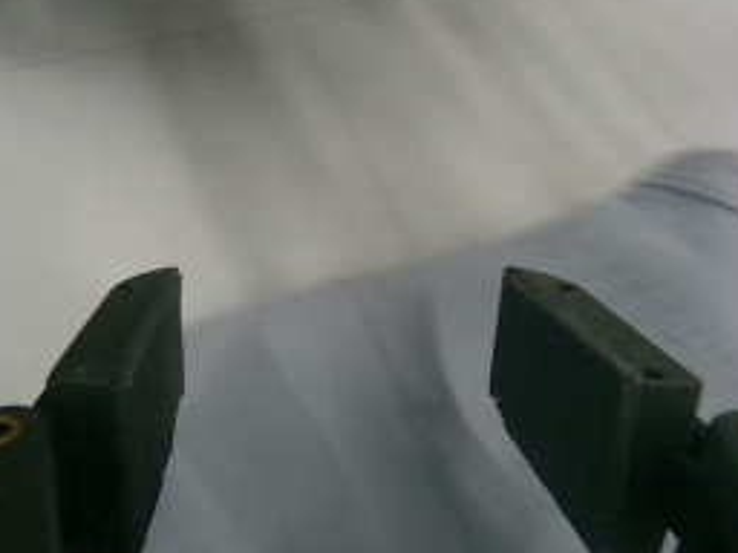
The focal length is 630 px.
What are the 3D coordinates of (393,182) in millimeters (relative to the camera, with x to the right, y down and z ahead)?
(6, -26, 178)

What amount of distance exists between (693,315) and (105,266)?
0.150m

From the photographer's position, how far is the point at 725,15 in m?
0.234

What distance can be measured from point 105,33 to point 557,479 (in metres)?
0.186

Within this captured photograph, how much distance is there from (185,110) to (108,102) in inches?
0.94

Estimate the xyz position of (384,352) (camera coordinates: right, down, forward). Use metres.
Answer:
(0.003, 0.018, 0.153)

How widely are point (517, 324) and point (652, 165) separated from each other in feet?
0.391

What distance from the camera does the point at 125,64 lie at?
187 millimetres

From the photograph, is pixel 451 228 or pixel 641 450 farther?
pixel 451 228

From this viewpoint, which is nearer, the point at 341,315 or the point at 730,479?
the point at 730,479

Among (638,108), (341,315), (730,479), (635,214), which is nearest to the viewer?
(730,479)

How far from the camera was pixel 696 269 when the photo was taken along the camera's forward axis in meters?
0.178

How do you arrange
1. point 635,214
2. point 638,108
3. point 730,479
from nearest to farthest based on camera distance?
point 730,479 < point 635,214 < point 638,108

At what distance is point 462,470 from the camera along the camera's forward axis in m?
0.142

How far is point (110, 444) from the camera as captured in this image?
0.066 m

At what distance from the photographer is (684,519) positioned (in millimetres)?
71

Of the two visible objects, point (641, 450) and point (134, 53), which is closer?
point (641, 450)

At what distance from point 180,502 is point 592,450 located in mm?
87

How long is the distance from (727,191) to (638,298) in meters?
0.050

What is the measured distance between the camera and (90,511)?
2.65 inches

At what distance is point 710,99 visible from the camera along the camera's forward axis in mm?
212

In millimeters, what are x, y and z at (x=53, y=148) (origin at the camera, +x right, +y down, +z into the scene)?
(-90, -37, 169)

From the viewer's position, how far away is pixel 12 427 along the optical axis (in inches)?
2.40
